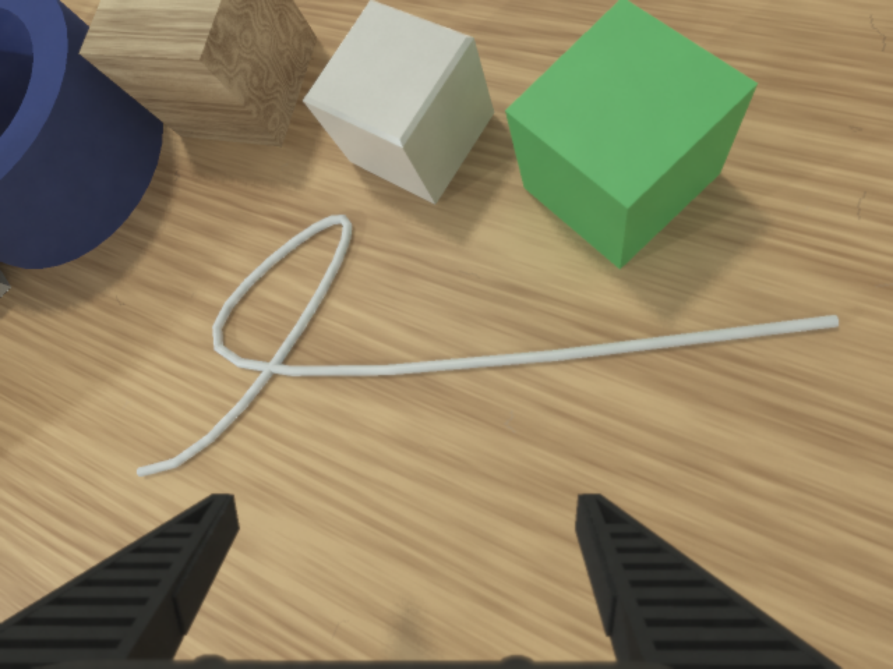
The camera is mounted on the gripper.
What is the forward (approach-axis) distance from the jaw tips to the block at (627, 128)? I need it in cm.
5.8 cm

For this frame, decide whether the end effector is aligned with the block at (627, 128) to within 4 cm. Answer yes or no.
no

how far till the fingertips are even with the block at (403, 99)
I need it in cm.
8.7 cm

Measure the sideways offset of the block at (403, 99) from the jaws. I need it in cm.
left by 0.5 cm

Is the block at (207, 63) positioned to the left or right of the gripper in this frame?
left

How far left/right must the TCP travel to sit in line with the surface at (569, 555)? I need it in cm.
right by 4.5 cm

distance from fingertips to the roll of tape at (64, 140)? I need it in cm.
18.8 cm

So if I just push forward from here, do I pass within 4 cm of the surface at (669, 265)? Answer yes or no.
no

